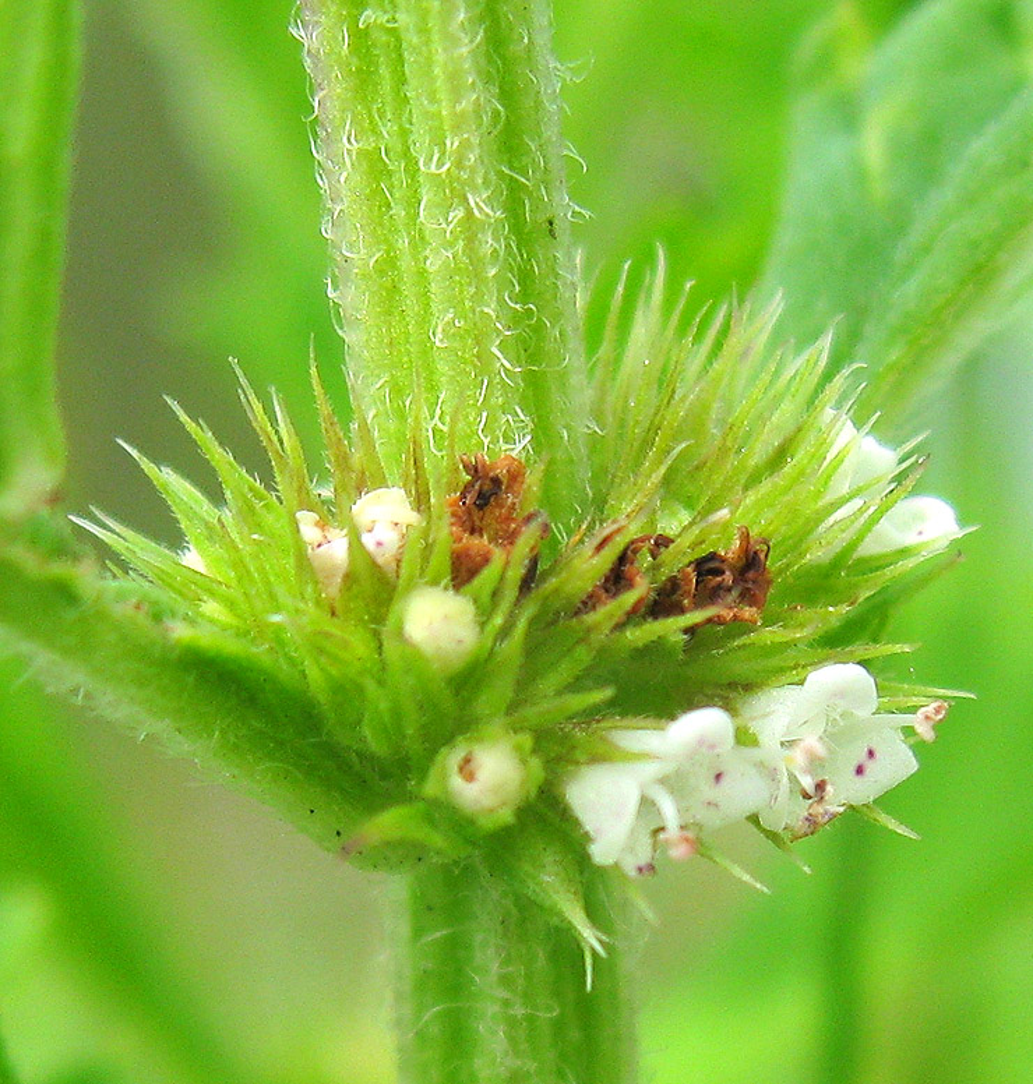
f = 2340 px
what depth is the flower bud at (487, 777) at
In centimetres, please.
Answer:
Approximately 4.1 cm.
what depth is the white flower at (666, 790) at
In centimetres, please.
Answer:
Approximately 4.3 cm.
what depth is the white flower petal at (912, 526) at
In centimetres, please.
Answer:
Approximately 4.8 cm.
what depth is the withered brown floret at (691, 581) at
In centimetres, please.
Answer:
Approximately 4.4 cm.
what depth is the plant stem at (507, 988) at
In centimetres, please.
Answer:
Approximately 4.5 cm.
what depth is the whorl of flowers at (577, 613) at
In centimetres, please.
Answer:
Approximately 4.4 cm.
